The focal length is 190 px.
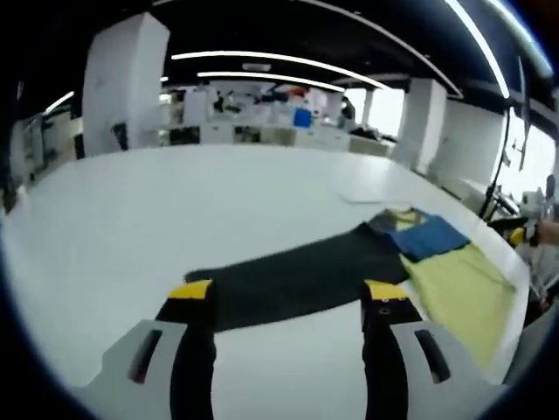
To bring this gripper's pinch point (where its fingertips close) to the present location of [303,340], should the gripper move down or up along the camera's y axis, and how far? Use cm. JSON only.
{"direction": "down", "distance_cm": 8.9}

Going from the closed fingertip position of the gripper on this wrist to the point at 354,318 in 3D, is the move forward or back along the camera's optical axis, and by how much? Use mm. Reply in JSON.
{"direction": "forward", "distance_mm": 57}

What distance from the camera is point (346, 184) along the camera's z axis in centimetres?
57.2

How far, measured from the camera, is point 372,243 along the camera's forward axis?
31.2 centimetres

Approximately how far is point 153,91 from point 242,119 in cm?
156.1

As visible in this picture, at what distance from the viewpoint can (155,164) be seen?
22.39 inches

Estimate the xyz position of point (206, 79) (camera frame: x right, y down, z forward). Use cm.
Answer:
(-287.7, -452.4, 506.9)

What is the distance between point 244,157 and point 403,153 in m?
2.495

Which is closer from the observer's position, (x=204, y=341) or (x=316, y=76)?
(x=204, y=341)

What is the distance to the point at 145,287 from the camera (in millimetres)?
170

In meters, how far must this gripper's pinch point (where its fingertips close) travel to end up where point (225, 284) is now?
0.120

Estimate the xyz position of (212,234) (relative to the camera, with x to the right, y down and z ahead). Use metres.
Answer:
(-0.123, 0.047, 0.288)

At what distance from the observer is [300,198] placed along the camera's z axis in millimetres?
442

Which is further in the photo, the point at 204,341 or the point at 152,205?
the point at 152,205

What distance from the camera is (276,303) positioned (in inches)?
7.66

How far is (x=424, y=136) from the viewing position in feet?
10.161

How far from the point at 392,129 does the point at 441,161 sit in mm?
1954

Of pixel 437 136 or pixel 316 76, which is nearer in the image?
pixel 437 136

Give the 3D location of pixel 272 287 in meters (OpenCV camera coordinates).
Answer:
(-0.018, 0.101, 0.214)

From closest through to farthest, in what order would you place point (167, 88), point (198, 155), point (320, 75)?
point (198, 155), point (167, 88), point (320, 75)

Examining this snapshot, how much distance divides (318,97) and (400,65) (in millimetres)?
3569

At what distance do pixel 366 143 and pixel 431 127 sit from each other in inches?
89.78

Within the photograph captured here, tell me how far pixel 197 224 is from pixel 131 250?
0.439 ft

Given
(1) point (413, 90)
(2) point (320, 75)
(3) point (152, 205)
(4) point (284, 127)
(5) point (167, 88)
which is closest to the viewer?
(3) point (152, 205)

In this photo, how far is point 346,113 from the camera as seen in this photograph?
12.251ft

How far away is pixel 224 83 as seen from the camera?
5408mm

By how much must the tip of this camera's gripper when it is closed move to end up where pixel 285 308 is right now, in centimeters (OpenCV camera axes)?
(0.1, 6.7, 6.6)
